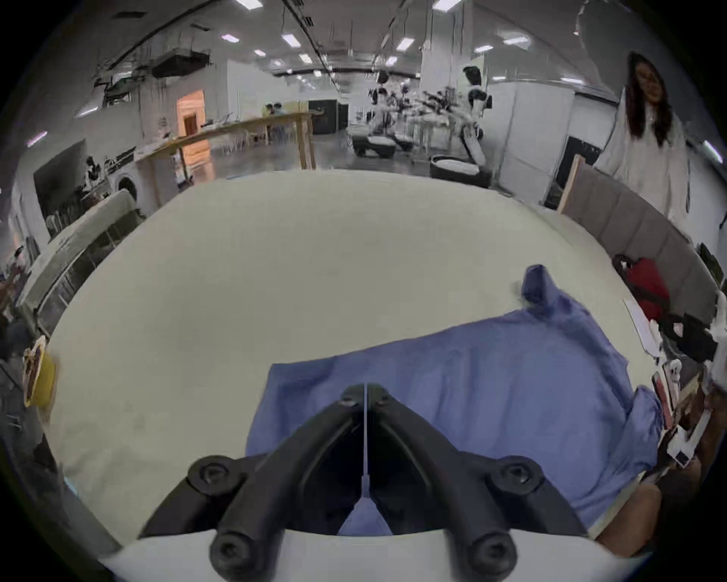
Let me know how far beyond pixel [299, 346] pixel [507, 141] sits along the viewing direction. [inches]
=> about 75.9 inches
Let me know how far beyond pixel [301, 341] pixel [397, 261] sits along the viewing direction. [inches]
=> about 4.7 inches
Let me know how far beyond pixel [325, 275] pixel [458, 196] sits along the viewing direction. [inches]
=> about 13.7 inches
Checking: how far is pixel [365, 256] from my camera right now? [inches]
=> about 14.2 inches
How far would I have to move to get from pixel [301, 341] to pixel [325, 275] in a straight line? [inches]
=> about 4.7 inches
